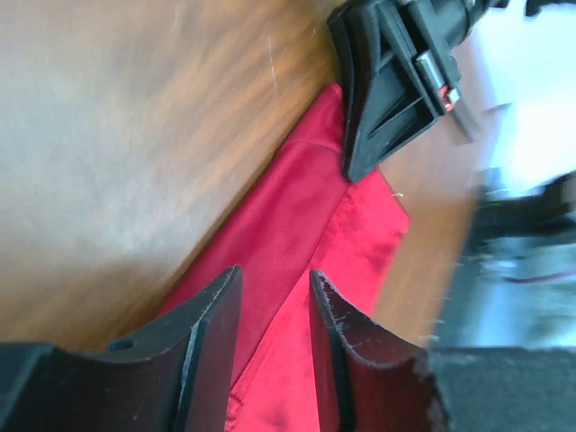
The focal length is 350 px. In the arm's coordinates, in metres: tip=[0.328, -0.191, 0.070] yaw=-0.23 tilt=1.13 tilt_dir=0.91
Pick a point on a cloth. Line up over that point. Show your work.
Cloth: at (302, 220)
Spot straight below the gripper: (210, 273)
Offset right in the image ~ 0.068 m
Offset up in the image ~ 0.033 m
Image right, in the arm's axes = (cos(yaw), sin(yaw)) = (cos(-0.23), sin(-0.23)) = (0.974, -0.228)
Image up, in the arm's axes = (-sin(yaw), cos(yaw)) = (0.228, 0.974)
Move = offset right * image right + offset up * image up = 0.068 * (0.974, -0.228) + 0.033 * (0.228, 0.974) = (0.074, 0.017) m
Goal = tip + move = (0.328, -0.191) + (0.074, 0.017) = (0.402, -0.174) m
Length of the move = sqrt(0.074**2 + 0.017**2) = 0.076 m
Lined up before the move (within 0.02 m)? 0.076 >= 0.02, so no
